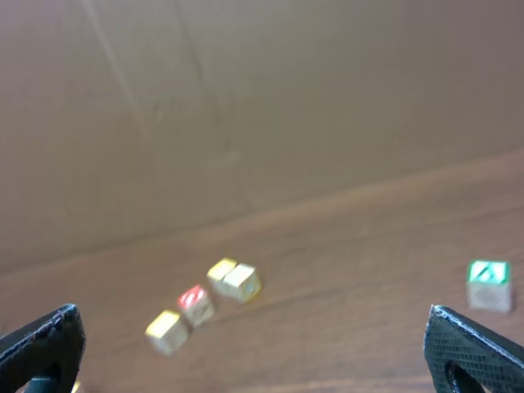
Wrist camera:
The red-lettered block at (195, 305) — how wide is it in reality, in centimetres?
3.3 centimetres

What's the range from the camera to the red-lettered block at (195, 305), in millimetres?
413 millimetres

